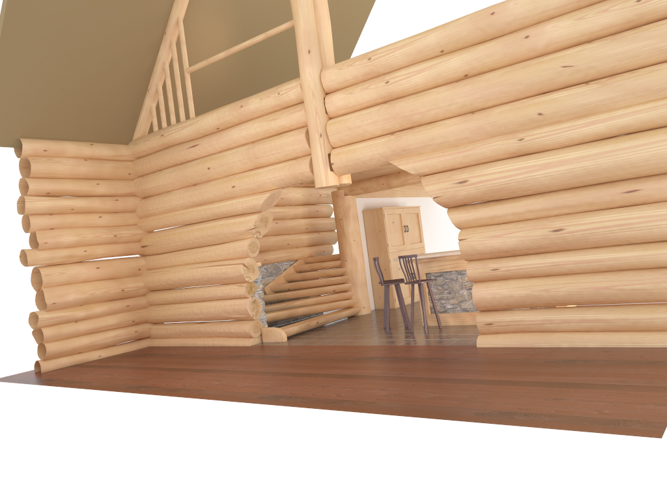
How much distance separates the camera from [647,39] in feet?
21.2

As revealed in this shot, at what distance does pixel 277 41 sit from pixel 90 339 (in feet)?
26.3

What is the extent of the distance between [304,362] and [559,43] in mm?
5415

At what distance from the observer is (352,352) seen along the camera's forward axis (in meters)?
8.68

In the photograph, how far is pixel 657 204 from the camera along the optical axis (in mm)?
6597

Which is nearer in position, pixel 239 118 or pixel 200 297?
pixel 239 118

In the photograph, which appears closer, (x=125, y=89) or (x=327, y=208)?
(x=125, y=89)

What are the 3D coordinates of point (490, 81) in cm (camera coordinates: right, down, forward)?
(206, -220, 756)

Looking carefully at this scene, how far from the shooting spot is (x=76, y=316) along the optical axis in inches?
443

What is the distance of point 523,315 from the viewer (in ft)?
24.8

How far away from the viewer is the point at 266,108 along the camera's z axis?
33.1 ft

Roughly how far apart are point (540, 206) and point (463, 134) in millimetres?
1428

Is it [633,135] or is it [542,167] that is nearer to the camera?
[633,135]

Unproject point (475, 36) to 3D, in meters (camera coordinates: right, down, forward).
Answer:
(1.91, -2.87, 7.74)

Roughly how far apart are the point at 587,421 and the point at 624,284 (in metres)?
2.85

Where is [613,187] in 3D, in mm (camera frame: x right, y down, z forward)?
(3340, -749, 6880)

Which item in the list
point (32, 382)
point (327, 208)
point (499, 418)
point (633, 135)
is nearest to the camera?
point (499, 418)

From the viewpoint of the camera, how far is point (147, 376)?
888 centimetres

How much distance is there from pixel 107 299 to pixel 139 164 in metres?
2.94

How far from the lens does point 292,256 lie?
13.6 metres

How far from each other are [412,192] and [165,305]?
742 centimetres

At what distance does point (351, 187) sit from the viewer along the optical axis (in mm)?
13082

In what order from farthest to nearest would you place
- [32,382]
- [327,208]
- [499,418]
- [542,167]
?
[327,208]
[32,382]
[542,167]
[499,418]
